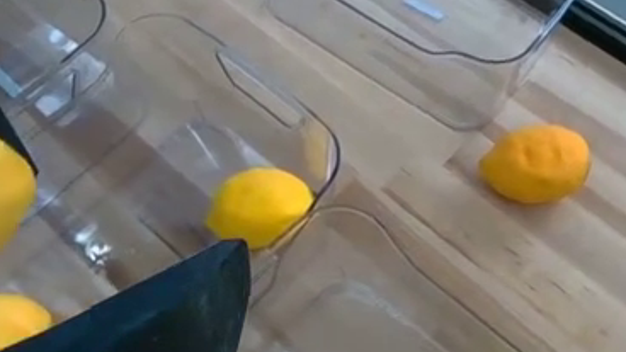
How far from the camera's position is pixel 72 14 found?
0.517 m

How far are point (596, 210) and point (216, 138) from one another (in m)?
0.298

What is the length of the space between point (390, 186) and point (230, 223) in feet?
0.401

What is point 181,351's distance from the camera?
0.085 m

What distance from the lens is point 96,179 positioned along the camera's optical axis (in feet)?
1.453

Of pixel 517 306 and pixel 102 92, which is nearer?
pixel 517 306

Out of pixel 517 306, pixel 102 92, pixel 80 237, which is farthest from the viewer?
pixel 102 92

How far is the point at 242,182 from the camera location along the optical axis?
14.83 inches

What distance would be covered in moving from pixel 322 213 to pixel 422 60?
0.161 meters

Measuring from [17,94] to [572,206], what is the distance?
446 millimetres

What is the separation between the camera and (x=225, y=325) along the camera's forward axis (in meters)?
0.099

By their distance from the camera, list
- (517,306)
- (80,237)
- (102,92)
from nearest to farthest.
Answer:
(517,306) → (80,237) → (102,92)

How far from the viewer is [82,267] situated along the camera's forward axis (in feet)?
1.357

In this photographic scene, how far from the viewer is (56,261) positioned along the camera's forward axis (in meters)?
0.417

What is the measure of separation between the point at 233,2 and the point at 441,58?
19.2 cm

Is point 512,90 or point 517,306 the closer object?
point 517,306

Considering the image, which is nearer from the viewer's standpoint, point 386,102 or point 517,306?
point 517,306

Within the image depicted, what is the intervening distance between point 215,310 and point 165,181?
1.164 feet

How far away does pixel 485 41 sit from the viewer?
466 millimetres

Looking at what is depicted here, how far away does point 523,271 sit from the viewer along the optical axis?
1.249 feet

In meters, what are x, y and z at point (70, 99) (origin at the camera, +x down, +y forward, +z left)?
(-0.061, 0.477, 0.189)

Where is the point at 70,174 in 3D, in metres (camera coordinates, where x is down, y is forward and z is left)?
(-0.001, 0.447, 0.177)

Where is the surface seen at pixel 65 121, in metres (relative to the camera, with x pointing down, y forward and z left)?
(-0.043, 0.468, 0.189)
